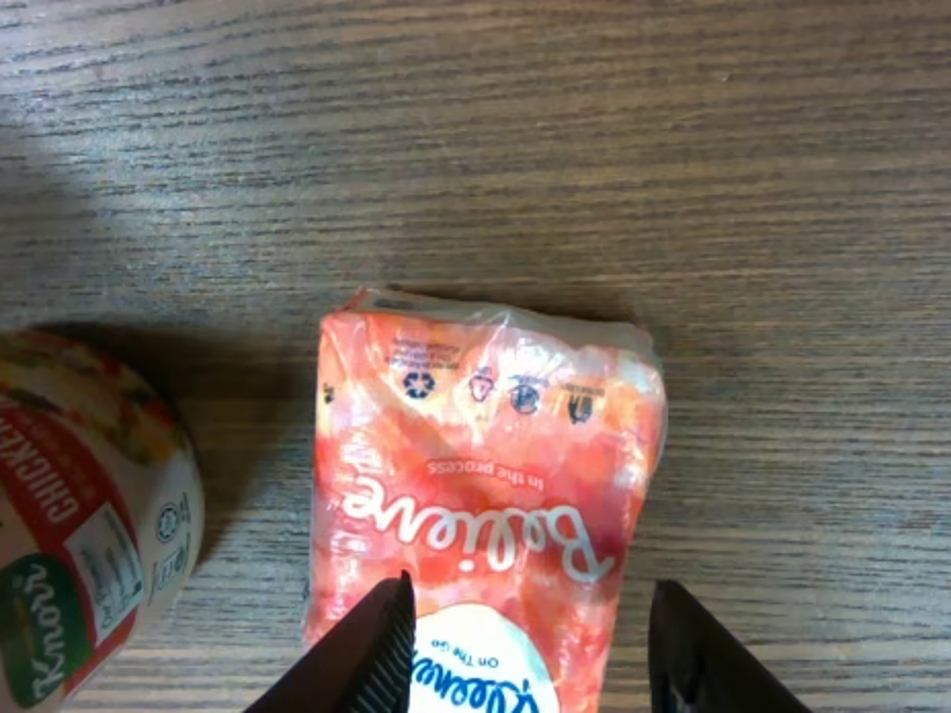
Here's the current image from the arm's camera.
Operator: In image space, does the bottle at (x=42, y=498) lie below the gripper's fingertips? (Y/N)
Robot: N
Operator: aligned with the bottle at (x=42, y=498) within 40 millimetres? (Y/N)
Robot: N
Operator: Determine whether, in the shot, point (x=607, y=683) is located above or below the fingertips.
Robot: below
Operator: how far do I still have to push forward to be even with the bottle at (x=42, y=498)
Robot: 0.007 metres
